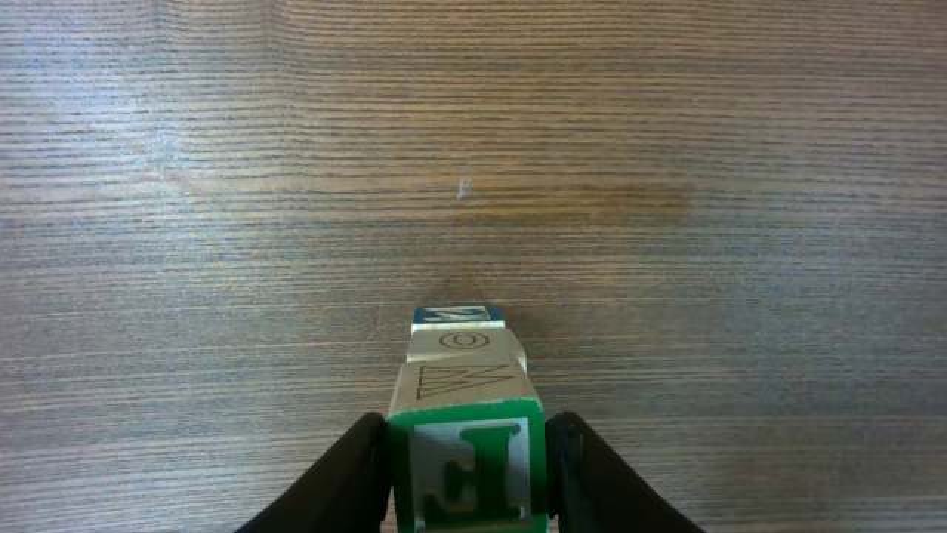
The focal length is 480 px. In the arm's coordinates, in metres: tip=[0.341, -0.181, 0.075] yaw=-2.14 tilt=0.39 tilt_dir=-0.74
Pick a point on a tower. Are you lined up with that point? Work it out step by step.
Tower: at (462, 372)
Where the gripper would land: (469, 437)
Gap right in the picture ≈ 0.000 m
Gap up in the picture ≈ 0.008 m
Picture right, in the arm's axes = (cos(yaw), sin(yaw)) = (cos(-2.14), sin(-2.14)) = (-0.539, -0.842)
Picture up, in the arm's axes = (-sin(yaw), cos(yaw)) = (0.842, -0.539)
Move = gap right · picture right + gap up · picture up = 0.000 · (-0.539, -0.842) + 0.008 · (0.842, -0.539) = (0.007, -0.004) m
Target = tip + move = (0.341, -0.181) + (0.007, -0.004) = (0.348, -0.185) m
Length of the move = √(0.007² + (-0.004)²) = 0.008 m
Lined up (within 0.02 m)? 0.008 < 0.02, so yes
